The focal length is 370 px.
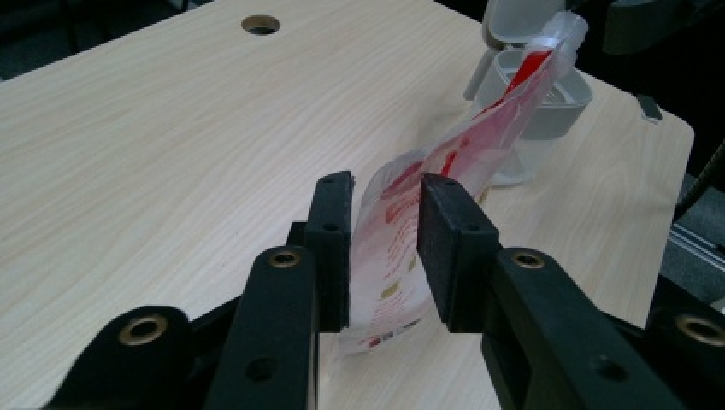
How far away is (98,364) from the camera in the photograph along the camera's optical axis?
5.3 cm

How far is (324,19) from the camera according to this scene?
503 millimetres

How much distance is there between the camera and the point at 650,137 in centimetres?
44.2

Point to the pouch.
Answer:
[411, 231]

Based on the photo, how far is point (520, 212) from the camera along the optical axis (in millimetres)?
347

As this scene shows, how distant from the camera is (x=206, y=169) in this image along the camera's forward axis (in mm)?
328

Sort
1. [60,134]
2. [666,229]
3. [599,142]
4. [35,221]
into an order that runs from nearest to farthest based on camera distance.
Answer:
1. [35,221]
2. [60,134]
3. [666,229]
4. [599,142]

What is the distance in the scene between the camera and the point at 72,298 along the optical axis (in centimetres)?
25.0

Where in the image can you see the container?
(548, 103)

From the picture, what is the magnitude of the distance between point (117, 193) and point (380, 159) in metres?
0.230

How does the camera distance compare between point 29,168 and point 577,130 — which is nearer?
point 29,168

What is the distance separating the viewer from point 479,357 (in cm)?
26.3

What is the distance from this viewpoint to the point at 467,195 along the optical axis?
97 millimetres

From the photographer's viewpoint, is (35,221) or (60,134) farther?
(60,134)

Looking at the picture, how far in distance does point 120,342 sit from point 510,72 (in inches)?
13.31

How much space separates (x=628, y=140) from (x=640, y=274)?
18.7cm

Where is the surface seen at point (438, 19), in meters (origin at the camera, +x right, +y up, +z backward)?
(0.115, 0.273, -0.545)

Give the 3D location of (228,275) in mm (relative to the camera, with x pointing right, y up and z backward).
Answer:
(-98, -53, -273)
